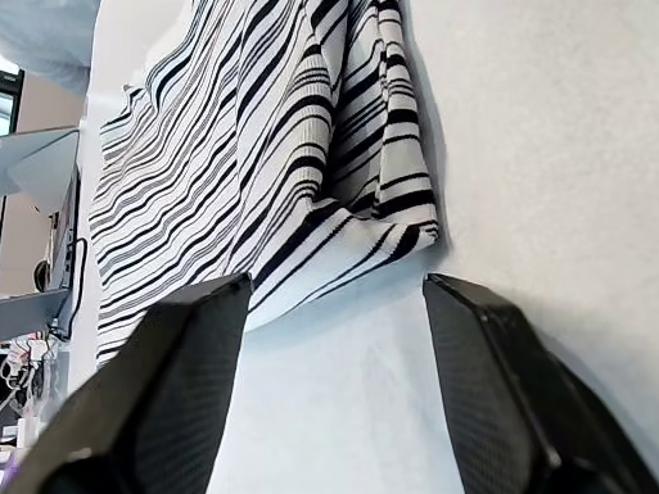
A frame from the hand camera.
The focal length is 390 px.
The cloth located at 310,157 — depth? 12.9 centimetres
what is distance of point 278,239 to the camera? 12.6 centimetres
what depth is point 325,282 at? 12.3 centimetres
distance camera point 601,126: 8.2 centimetres
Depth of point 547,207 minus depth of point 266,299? -4.9 centimetres
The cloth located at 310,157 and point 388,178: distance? 3.0 centimetres
